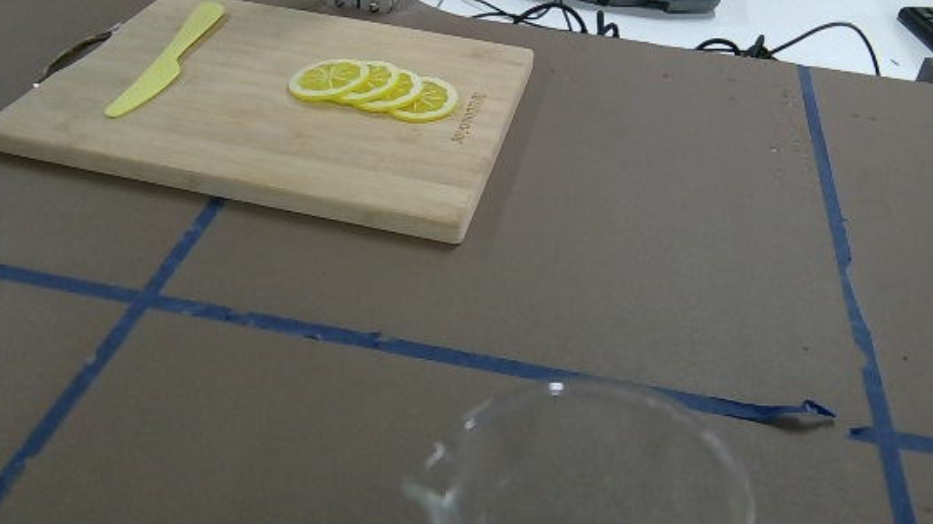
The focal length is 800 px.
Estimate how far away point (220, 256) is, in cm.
47.1
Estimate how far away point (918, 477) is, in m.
0.38
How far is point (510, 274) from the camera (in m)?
0.48
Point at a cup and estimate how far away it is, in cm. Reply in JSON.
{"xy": [585, 509], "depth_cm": 19.1}
